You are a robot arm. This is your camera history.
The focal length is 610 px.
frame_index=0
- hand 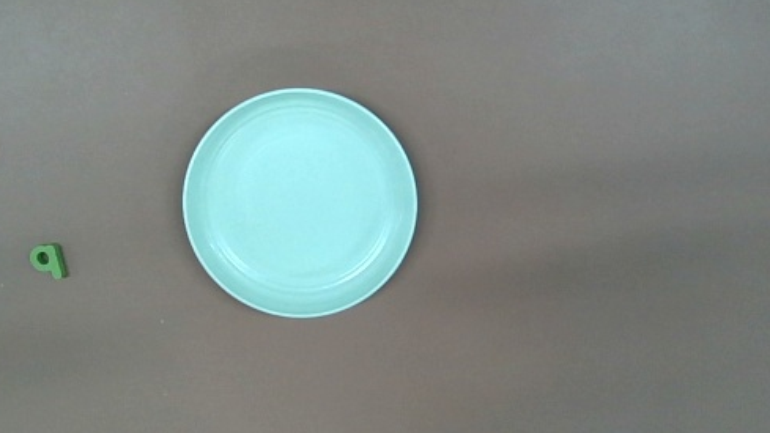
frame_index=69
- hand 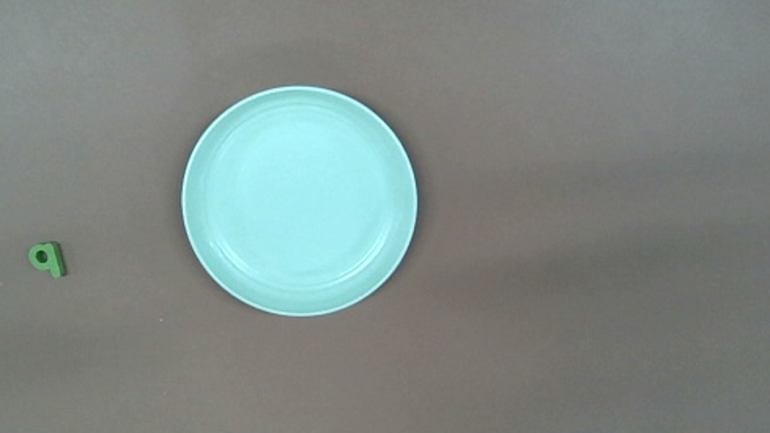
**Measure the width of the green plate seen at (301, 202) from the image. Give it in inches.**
about 7.9 in

